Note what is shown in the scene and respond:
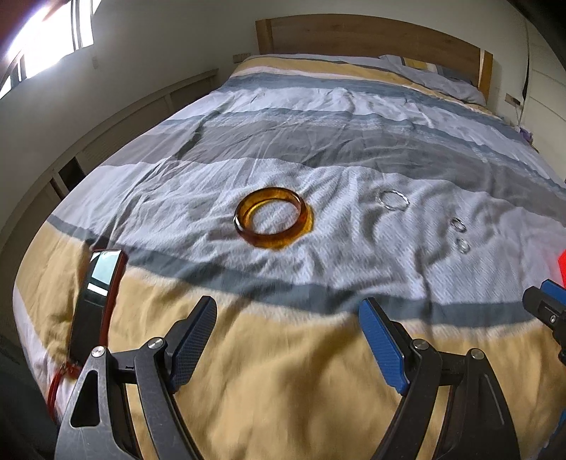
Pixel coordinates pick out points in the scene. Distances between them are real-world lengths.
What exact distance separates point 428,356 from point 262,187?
23.5cm

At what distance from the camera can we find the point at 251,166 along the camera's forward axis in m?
0.29

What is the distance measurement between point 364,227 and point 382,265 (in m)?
0.04

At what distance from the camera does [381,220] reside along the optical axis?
206 millimetres

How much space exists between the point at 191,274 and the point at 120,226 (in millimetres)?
158

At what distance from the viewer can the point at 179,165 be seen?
31.6 centimetres

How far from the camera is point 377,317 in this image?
0.09 meters

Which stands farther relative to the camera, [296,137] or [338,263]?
[296,137]

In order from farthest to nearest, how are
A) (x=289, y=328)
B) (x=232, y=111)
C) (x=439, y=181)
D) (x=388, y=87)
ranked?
1. (x=388, y=87)
2. (x=232, y=111)
3. (x=439, y=181)
4. (x=289, y=328)

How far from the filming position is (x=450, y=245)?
7.01 inches

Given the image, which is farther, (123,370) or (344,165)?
(344,165)

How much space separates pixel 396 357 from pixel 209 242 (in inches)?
7.11

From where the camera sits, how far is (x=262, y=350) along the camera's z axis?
0.14 m

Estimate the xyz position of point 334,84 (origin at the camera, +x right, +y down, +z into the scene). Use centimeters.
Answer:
(19.1, -65.0, 71.6)

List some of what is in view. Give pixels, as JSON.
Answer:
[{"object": "thin silver bracelet", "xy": [392, 200]}, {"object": "wooden headboard", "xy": [371, 32]}, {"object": "amber bangle", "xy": [273, 221]}, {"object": "red case", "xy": [97, 293]}]

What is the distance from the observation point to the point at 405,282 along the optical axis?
0.16m

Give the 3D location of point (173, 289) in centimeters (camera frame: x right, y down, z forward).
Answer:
(-10.2, 4.3, 17.2)

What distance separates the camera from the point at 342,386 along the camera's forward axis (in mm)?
115
